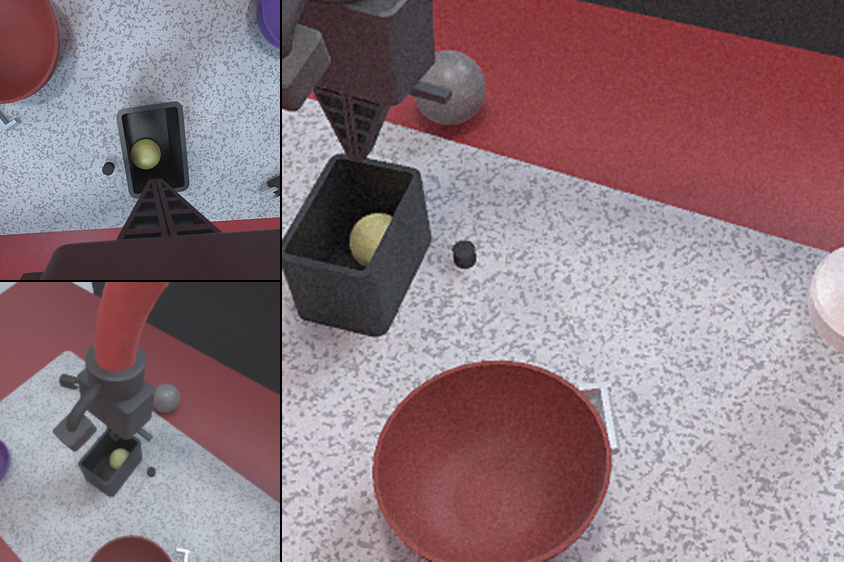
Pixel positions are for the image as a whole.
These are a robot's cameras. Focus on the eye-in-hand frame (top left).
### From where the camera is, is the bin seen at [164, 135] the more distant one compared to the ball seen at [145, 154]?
yes

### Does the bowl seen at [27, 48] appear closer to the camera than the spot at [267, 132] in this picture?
yes

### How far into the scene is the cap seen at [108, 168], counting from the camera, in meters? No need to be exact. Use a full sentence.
Looking through the camera, the cap seen at [108, 168] is about 0.22 meters away.

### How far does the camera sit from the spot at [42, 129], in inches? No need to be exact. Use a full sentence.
In camera coordinates, the spot at [42, 129] has a depth of 9 inches.

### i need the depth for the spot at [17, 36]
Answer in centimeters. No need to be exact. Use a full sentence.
In this image, the depth of the spot at [17, 36] is roughly 20 centimeters.

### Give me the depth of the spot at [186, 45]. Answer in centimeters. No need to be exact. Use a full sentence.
From the lens, the spot at [186, 45] is about 21 centimeters away.

